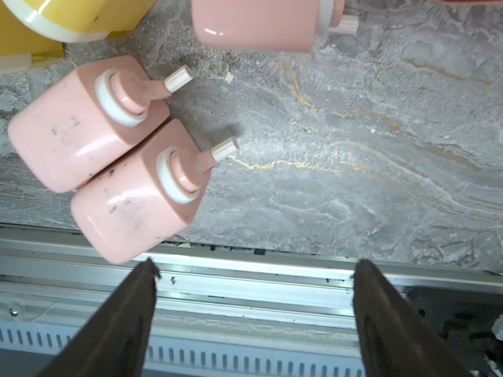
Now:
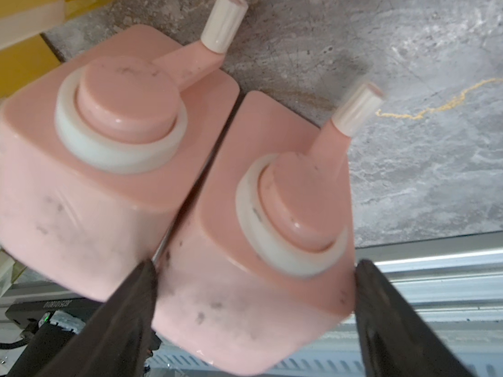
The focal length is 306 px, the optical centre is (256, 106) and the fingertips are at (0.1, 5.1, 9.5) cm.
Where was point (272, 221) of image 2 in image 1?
[172, 172]
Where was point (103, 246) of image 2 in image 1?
[84, 151]
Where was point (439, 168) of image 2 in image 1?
[253, 201]
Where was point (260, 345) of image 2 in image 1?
[137, 234]
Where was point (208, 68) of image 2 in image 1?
[162, 96]
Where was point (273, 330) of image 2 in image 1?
[149, 224]
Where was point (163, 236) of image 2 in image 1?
[114, 159]
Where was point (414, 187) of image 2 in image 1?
[238, 209]
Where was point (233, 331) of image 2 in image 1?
[126, 221]
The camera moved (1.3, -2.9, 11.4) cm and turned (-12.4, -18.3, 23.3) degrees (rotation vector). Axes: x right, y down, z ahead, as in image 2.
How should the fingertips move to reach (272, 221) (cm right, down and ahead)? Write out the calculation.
In image 1: (172, 172)
Lens distortion: small
With the camera's turn undone = (172, 172) rotated by (12.4, 18.3, -23.3) degrees = (288, 112)
Shift in y = 112 - 221 = -109 px
Pixels from centre = 112 - 106 = 6 px
Depth = (focal length * move down - pixels from centre * move ahead) / shift = (306 * (-2.9) - 6 * 11.4) / (-109) = (-887.4 - 68.4) / (-109) = -955.8 / (-109) = 8.8 cm
Right of the camera ~ 0.5 cm
Down from the camera ~ 3.1 cm
From the fingertips = (right, down, depth) - fingertips = (0.5, 3.1, 8.8) - (0.1, 5.1, 9.5) = (0.4, -2.0, -0.7) cm
Between the fingers? no
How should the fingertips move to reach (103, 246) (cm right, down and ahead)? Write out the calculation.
In image 1: (84, 151)
Lens distortion: small
With the camera's turn undone = (84, 151) rotated by (12.4, 18.3, -23.3) degrees = (211, 122)
Shift in y = 122 - 246 = -124 px
Pixels from centre = 122 - 106 = 16 px
Depth = (focal length * move down - pixels from centre * move ahead) / shift = (306 * (-2.9) - 16 * 11.4) / (-124) = (-887.4 - 182.4) / (-124) = -1069.8 / (-124) = 8.6 cm
Right of the camera ~ -4.3 cm
Down from the camera ~ 3.7 cm
From the fingertips = (right, down, depth) - fingertips = (-4.3, 3.7, 8.6) - (0.1, 5.1, 9.5) = (-4.4, -1.4, -0.9) cm
Between the fingers? maybe
